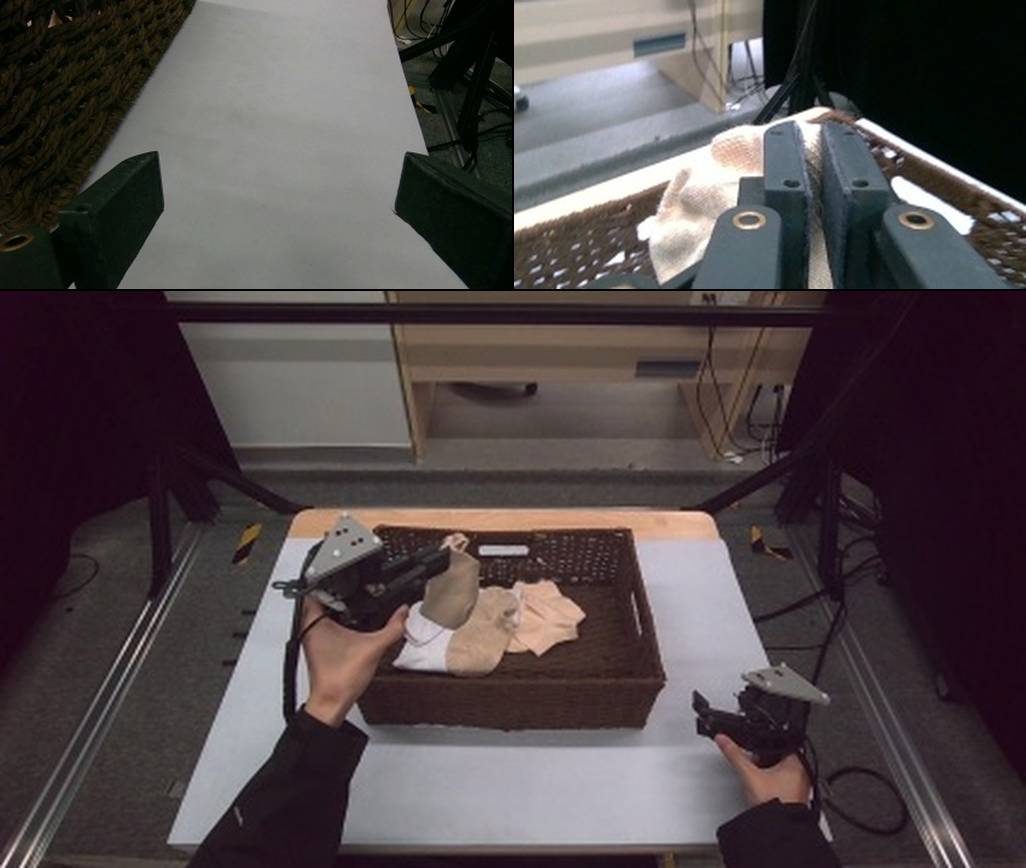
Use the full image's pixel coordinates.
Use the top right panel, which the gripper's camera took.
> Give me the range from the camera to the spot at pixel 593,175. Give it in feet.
4.6
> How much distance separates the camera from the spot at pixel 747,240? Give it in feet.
0.2
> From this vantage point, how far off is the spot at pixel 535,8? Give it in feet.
4.0
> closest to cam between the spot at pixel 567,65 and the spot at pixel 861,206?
spot at pixel 861,206
